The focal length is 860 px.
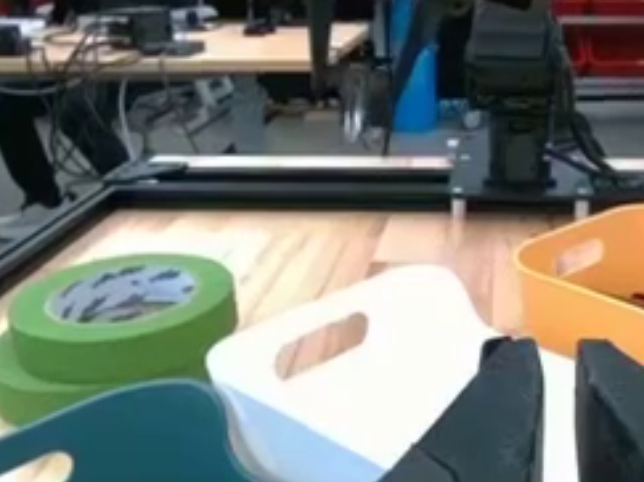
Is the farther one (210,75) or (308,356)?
(210,75)

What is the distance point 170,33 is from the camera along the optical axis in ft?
7.583

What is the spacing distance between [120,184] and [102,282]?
0.333m

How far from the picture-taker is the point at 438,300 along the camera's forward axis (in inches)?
16.72

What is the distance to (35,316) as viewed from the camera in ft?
1.591

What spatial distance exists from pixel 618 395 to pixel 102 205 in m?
0.756

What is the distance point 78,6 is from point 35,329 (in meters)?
2.497

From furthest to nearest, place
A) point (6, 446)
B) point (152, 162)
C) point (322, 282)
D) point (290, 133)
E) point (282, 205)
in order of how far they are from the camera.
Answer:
point (290, 133), point (152, 162), point (282, 205), point (322, 282), point (6, 446)

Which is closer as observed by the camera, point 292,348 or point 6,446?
point 6,446

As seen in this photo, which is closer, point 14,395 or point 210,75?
point 14,395

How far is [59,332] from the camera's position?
0.470 meters

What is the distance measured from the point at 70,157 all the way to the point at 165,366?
3001 millimetres

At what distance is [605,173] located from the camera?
29.22 inches

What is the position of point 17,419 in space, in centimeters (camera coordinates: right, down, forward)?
(-15.2, 9.1, 47.5)

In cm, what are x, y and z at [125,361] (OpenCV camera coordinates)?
(-9.7, 6.2, 46.6)

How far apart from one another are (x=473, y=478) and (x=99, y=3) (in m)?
2.909

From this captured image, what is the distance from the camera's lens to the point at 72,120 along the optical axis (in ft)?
9.147

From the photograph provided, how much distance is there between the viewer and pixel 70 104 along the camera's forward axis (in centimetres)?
276.4

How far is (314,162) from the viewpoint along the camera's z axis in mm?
867

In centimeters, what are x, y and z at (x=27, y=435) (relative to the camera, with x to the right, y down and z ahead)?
(-9.7, 6.6, 31.4)

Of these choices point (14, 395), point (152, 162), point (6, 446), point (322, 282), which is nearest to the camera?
point (6, 446)

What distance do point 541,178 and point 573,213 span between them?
0.137ft

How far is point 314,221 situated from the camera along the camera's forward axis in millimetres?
754
